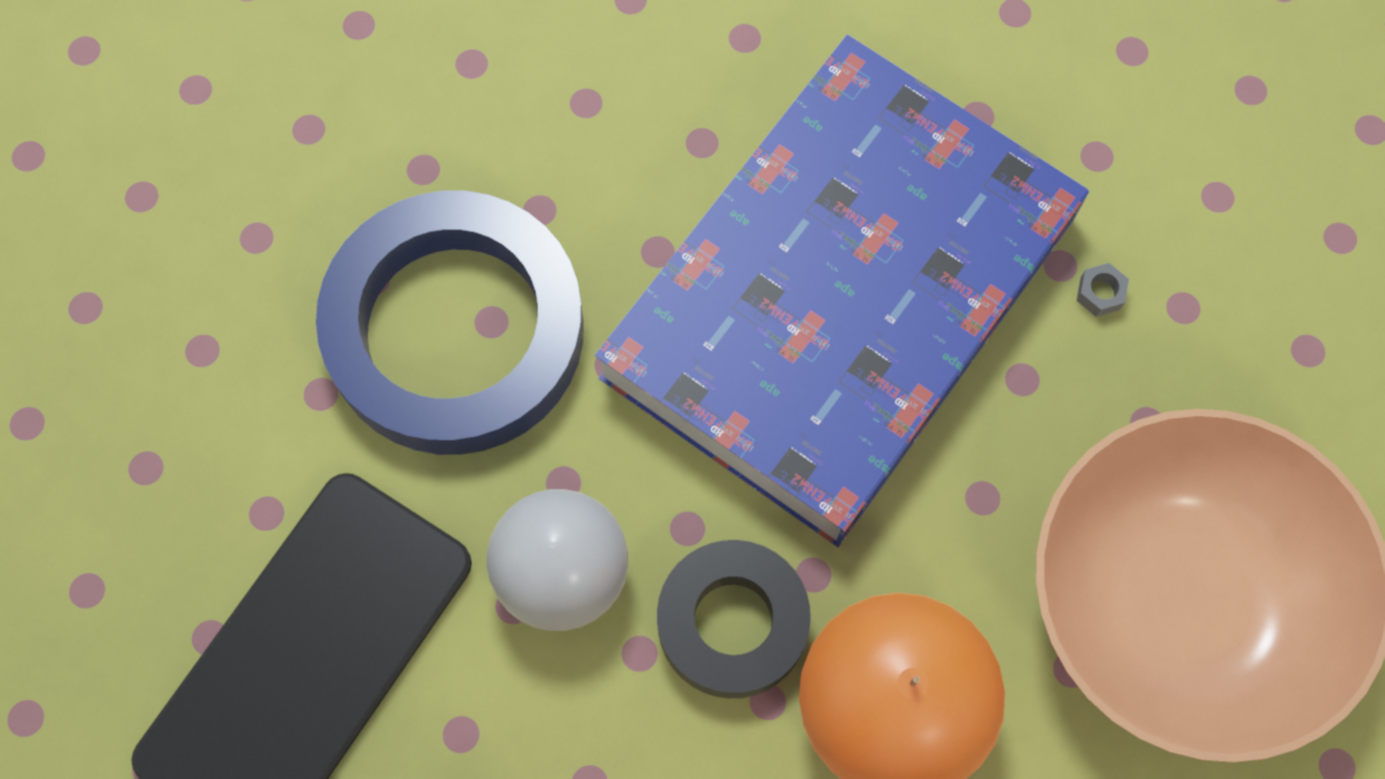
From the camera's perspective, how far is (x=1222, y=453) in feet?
2.375

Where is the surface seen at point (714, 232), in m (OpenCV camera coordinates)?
(0.009, -0.066, 0.744)

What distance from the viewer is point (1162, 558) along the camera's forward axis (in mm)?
733

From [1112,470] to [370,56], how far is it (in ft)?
1.240

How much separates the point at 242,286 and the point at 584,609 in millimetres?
219

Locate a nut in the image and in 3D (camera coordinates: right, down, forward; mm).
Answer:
[1109,278], at (182, -48, 768)

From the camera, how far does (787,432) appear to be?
2.358 ft

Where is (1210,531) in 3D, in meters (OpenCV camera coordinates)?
(0.216, 0.059, 0.736)

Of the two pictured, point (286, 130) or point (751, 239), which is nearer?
point (751, 239)

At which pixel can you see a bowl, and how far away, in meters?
(1214, 585), 0.730 meters

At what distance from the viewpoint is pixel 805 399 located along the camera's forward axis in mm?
723

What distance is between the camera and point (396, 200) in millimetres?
784

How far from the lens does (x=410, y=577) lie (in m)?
0.726

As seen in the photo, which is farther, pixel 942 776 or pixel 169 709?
pixel 169 709

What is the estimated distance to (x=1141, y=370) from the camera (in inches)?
29.98

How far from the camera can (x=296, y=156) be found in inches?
31.10

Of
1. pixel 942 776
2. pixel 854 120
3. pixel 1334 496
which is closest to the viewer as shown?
pixel 942 776

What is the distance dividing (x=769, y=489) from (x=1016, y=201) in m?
0.162

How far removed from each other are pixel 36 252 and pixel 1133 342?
0.482 metres
